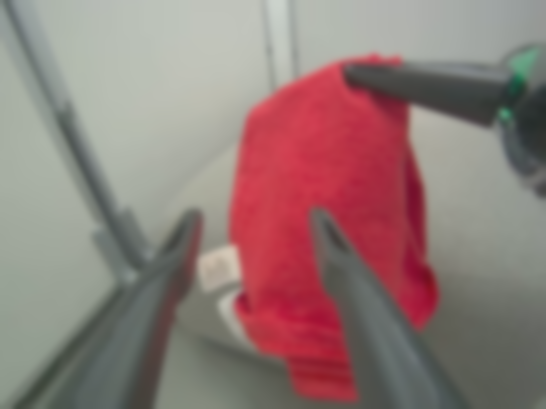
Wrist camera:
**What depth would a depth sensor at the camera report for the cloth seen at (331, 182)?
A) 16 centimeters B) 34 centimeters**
A

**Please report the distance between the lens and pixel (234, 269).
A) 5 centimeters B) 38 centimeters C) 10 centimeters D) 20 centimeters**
D

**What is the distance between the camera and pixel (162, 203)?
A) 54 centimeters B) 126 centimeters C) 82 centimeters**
C

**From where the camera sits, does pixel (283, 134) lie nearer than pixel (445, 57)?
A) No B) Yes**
B

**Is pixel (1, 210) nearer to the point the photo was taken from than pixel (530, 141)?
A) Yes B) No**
B

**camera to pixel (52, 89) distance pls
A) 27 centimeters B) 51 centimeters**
B

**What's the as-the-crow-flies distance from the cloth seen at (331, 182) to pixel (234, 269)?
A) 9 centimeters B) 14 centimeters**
A

